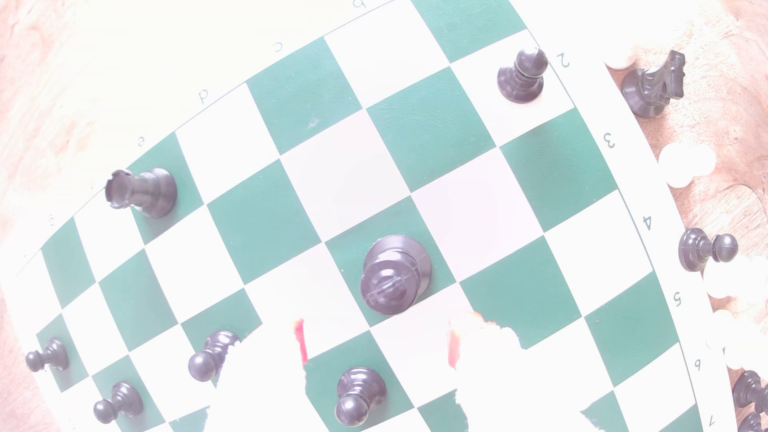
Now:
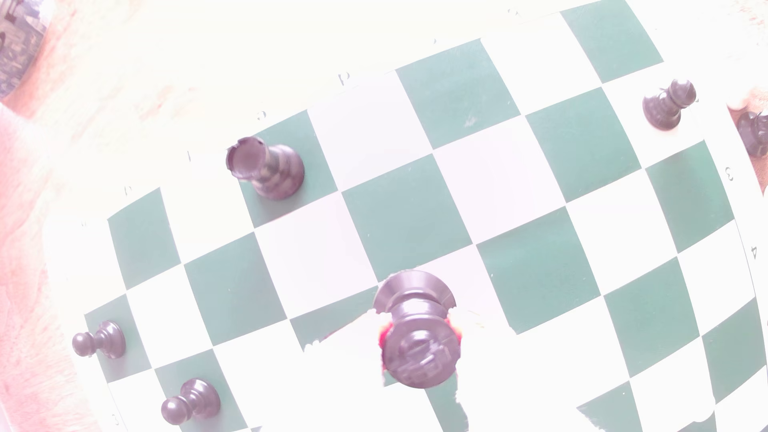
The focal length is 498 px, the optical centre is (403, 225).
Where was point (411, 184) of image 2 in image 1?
[263, 191]
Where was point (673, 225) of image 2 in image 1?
[538, 202]
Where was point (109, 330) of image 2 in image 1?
[54, 346]
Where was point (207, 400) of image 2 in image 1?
[131, 400]
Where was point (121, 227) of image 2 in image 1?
[50, 254]
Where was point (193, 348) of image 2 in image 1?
[115, 355]
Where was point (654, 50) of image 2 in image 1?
[515, 18]
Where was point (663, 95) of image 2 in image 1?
[513, 68]
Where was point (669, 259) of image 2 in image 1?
[534, 239]
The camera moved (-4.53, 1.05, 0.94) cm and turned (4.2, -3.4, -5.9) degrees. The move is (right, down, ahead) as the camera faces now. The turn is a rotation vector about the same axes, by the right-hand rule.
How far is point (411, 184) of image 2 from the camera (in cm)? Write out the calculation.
In image 1: (263, 191)
Lens distortion: small
Without the rotation = (263, 191) rotated by (-4.2, 3.4, 5.9) degrees = (297, 215)
Disparity in x = 297 - 411 = -114 px
Pixels from centre = 297 - 403 = -106 px
Depth = (focal length * move right - pixels from centre * move ahead) / disparity = (498 * (-4.53) - (-106) * 0.94) / (-114) = (-2255.94 - (-99.64)) / (-114) = -2156.3 / (-114) = 18.9 cm
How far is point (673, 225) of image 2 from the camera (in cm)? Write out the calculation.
In image 1: (538, 202)
Lens distortion: too large to triangulate
Estimated depth ≈ 16.9 cm
